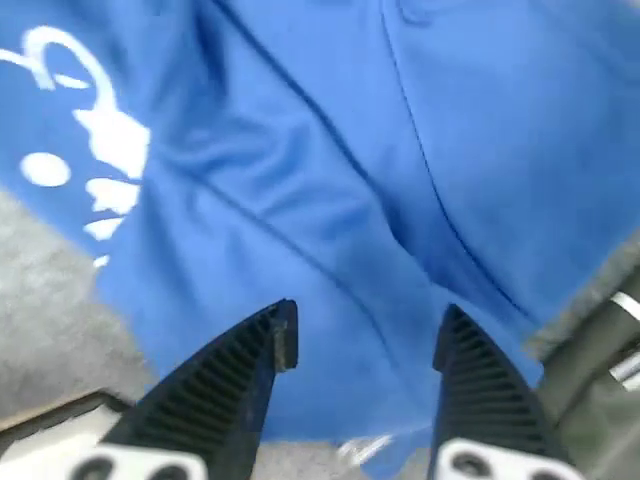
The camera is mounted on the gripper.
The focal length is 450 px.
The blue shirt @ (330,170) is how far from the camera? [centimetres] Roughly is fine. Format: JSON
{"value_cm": 16}
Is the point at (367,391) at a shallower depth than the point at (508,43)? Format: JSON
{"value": false}
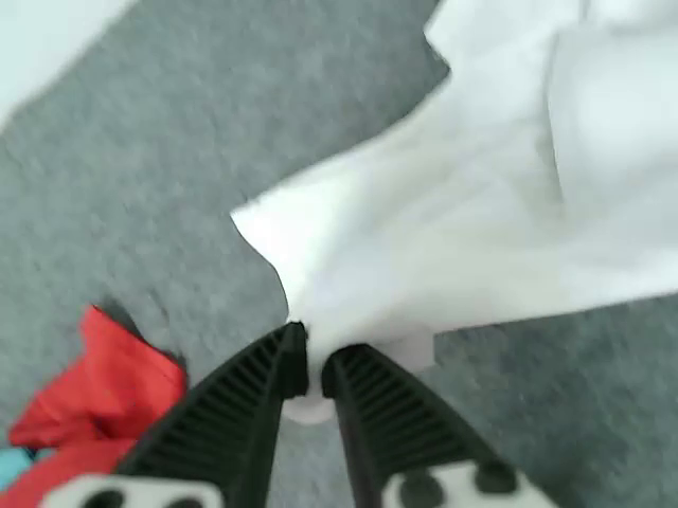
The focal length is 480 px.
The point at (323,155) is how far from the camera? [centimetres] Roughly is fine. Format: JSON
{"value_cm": 33}
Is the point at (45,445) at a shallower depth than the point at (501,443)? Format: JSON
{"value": false}
